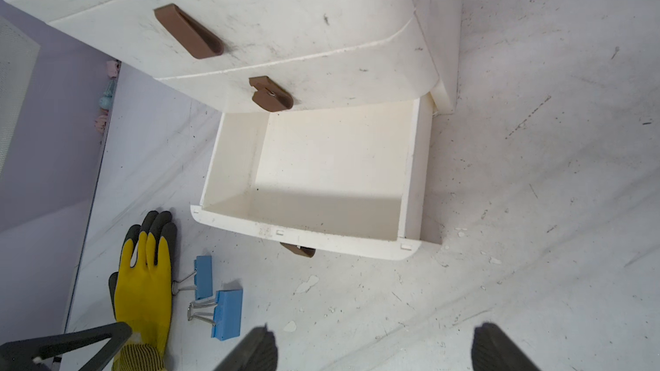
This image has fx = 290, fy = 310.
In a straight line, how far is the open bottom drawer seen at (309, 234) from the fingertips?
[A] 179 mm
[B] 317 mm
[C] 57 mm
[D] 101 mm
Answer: A
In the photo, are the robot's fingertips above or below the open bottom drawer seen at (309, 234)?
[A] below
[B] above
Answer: A
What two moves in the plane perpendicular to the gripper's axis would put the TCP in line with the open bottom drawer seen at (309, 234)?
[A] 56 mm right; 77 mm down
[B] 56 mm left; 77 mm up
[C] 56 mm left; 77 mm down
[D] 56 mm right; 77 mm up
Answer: C
